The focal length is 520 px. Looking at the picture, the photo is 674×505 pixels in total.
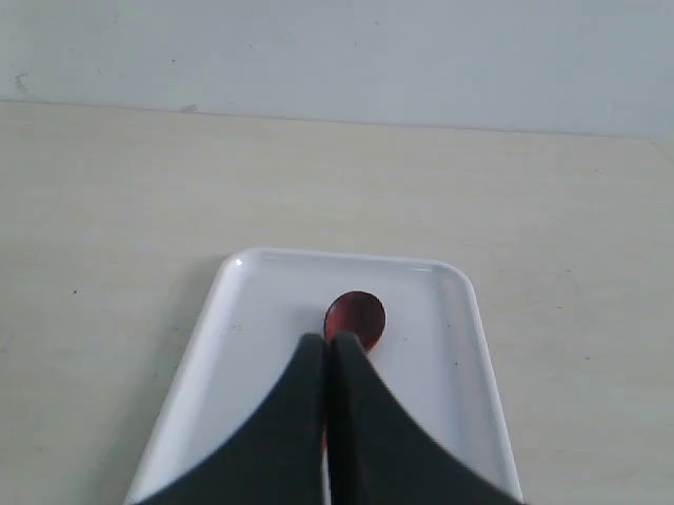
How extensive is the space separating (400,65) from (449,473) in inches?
23.52

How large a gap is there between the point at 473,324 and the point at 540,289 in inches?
3.14

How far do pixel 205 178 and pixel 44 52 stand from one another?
0.28 metres

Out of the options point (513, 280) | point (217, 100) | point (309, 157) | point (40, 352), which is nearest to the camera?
point (40, 352)

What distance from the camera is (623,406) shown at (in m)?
0.32

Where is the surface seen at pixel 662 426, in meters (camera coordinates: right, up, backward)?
(0.196, -0.117, -0.312)

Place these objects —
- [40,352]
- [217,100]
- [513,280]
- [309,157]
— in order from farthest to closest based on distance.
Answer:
[217,100] → [309,157] → [513,280] → [40,352]

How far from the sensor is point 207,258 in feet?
1.42

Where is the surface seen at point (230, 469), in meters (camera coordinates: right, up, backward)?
(-0.013, -0.030, -0.065)

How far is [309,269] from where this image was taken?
421 millimetres

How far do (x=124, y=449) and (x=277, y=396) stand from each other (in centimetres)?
25.1

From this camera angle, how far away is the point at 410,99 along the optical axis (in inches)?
25.18

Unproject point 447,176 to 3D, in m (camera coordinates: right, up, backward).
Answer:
(0.121, 0.057, -0.557)

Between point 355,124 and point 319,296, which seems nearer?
point 319,296

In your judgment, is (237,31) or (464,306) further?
(237,31)

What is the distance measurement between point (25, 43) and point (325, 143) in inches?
14.89

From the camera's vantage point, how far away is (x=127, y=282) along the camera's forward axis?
406 mm

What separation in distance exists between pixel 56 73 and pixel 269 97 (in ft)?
0.86

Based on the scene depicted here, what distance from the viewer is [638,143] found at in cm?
63.5

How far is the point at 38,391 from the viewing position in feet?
1.05

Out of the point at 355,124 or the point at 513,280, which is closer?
the point at 513,280

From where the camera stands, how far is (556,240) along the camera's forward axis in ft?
1.53

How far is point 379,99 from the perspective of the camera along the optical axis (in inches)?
25.25
